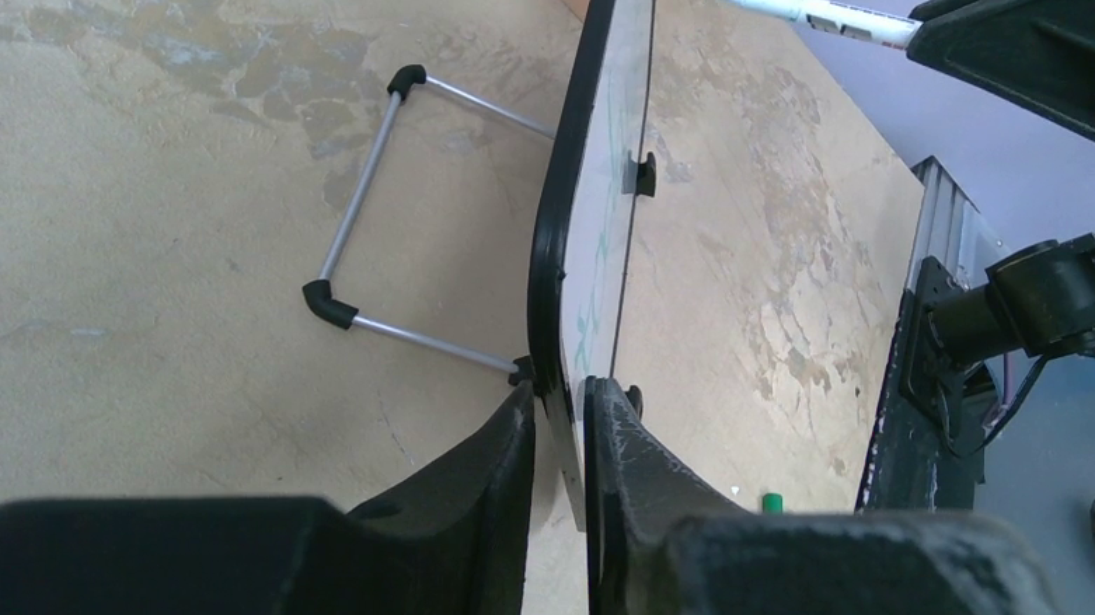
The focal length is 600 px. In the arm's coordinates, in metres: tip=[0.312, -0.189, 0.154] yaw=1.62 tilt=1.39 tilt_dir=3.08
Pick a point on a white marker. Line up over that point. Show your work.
White marker: at (855, 23)
Spot straight below the gripper: (572, 393)
Gap right in the picture ≈ 0.078 m
Gap up in the picture ≈ 0.133 m
Picture right, in the arm's axes = (cos(yaw), sin(yaw)) = (cos(1.62), sin(1.62)) = (-0.049, 0.999)
Picture up, in the arm's axes = (-sin(yaw), cos(yaw)) = (-0.999, -0.049)
Move = gap right · picture right + gap up · picture up = 0.078 · (-0.049, 0.999) + 0.133 · (-0.999, -0.049) = (-0.137, 0.071) m
New position = tip + move = (0.312, -0.189) + (-0.137, 0.071) = (0.175, -0.118) m
Length of the move = √((-0.137)² + 0.071²) = 0.154 m
Lined up already (within 0.02 m)? 0.154 ≥ 0.02, so no
